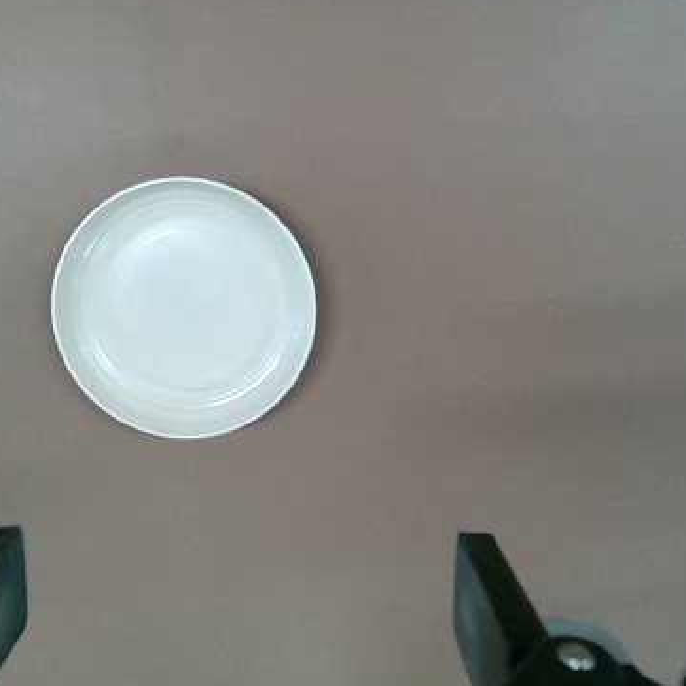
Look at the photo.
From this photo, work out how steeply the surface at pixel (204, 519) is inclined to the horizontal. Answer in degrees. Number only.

0

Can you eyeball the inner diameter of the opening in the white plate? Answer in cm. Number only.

19

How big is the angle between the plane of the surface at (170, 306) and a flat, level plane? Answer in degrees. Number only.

1

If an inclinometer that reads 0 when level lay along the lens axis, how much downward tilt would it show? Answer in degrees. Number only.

77

